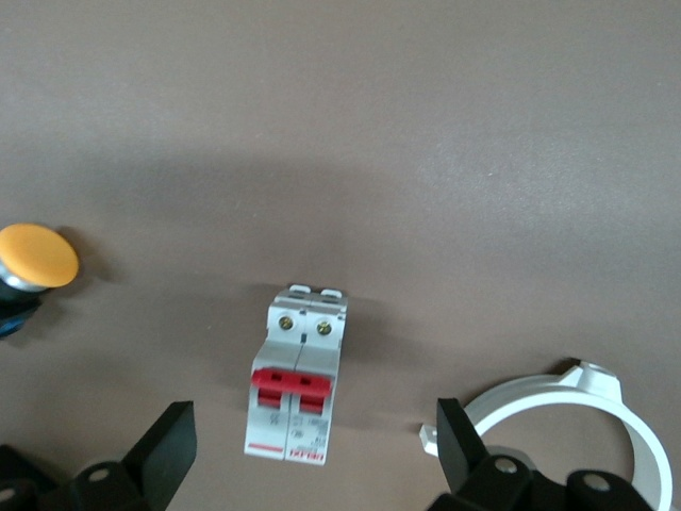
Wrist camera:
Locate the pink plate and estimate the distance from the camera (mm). Not in frame.
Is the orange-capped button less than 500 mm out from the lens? Yes.
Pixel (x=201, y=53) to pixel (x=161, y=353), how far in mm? 166
